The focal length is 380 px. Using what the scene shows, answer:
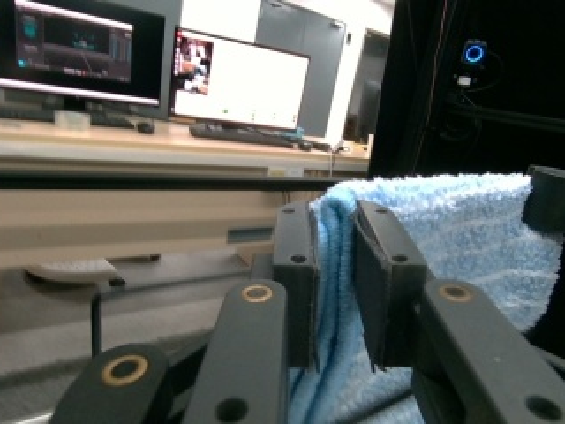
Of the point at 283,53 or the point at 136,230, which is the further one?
the point at 283,53

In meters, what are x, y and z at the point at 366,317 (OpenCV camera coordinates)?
(0.019, 0.024, 0.086)

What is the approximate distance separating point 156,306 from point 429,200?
5.515ft

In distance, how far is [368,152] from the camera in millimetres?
1886

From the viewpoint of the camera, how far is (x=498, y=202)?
15.7cm

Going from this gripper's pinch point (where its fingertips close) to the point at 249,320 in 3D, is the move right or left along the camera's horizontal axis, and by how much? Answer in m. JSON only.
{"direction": "left", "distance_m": 0.018}

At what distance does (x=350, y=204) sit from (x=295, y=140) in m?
1.708

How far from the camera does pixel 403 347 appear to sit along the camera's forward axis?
78 mm

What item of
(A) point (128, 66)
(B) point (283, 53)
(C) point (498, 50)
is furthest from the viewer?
(B) point (283, 53)

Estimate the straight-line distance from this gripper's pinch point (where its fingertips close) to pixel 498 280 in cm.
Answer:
10.3

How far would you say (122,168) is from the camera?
1.212 meters

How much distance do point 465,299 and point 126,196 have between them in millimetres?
1367

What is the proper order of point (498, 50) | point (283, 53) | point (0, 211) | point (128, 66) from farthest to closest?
point (283, 53), point (128, 66), point (498, 50), point (0, 211)

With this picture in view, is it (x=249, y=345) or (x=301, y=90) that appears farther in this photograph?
(x=301, y=90)

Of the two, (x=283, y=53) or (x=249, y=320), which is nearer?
(x=249, y=320)

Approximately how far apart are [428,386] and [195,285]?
1885 millimetres

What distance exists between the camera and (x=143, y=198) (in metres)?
1.344

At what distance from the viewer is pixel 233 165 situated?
4.713 ft

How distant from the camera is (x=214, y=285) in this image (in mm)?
1900

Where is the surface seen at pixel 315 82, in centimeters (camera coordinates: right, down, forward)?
(44.6, -175.9, 518.1)

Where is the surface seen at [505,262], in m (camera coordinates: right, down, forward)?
(0.100, 0.022, 0.168)

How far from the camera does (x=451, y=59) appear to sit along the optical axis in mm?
1342

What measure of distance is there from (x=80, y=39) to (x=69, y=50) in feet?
0.176

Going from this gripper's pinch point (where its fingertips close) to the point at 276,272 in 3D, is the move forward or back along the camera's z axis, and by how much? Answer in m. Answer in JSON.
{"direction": "back", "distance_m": 0.036}

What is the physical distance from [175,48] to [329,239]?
1.631 m

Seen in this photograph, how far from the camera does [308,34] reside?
4.896 meters

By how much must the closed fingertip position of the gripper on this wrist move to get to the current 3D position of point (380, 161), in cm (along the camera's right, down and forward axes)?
(36.1, -19.9, 133.6)
